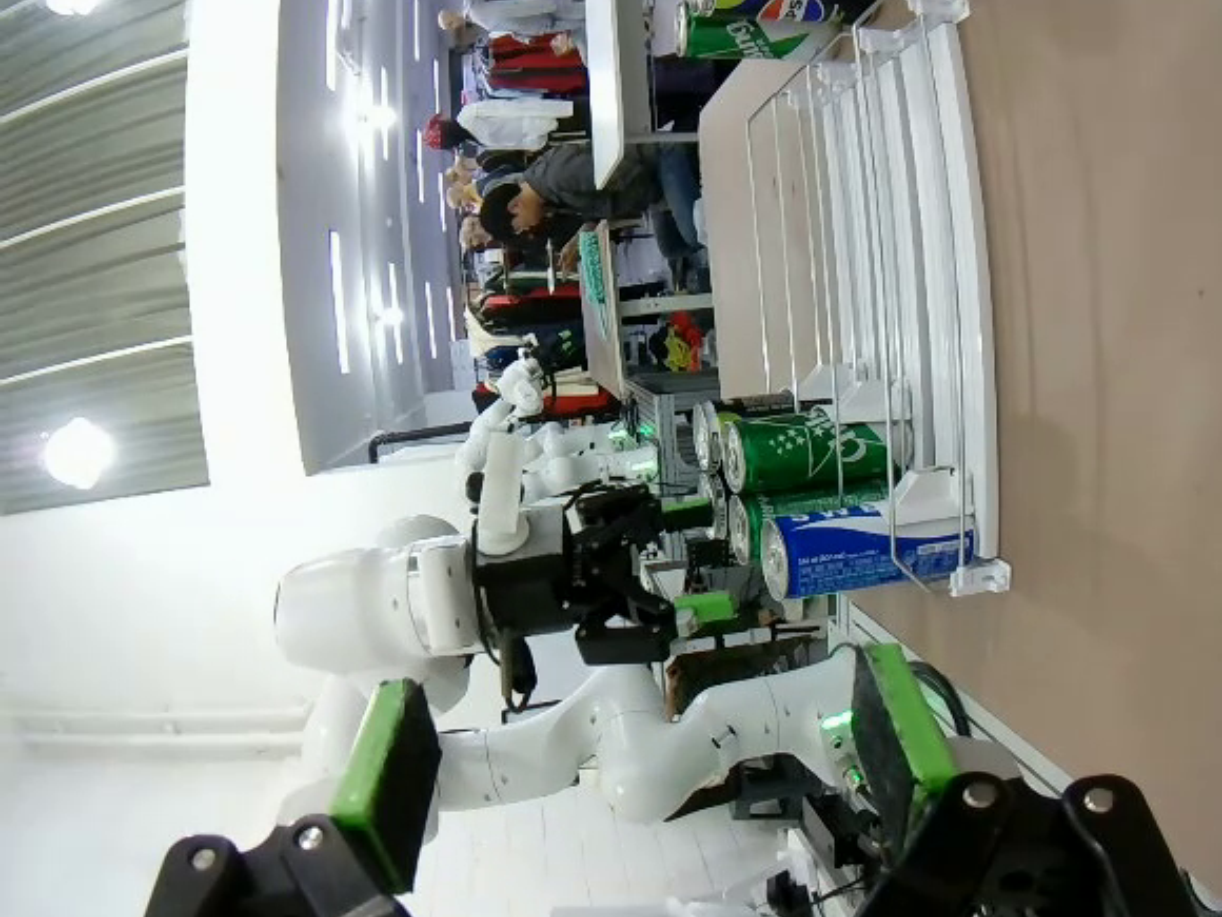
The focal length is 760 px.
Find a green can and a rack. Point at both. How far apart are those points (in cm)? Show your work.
Green can: pixel (774, 454), depth ≈ 51.4 cm
Rack: pixel (864, 154), depth ≈ 54.8 cm
Gap across the image ≈ 25.1 cm
Depth gap = 54.8 - 51.4 = 3.4 cm
Total distance = √(gap across the image² + depth gap²) = √(25.1² + 3.4²) = 25.3 cm
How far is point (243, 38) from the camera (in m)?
3.805
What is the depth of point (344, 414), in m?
5.155
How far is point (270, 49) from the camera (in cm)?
387.0
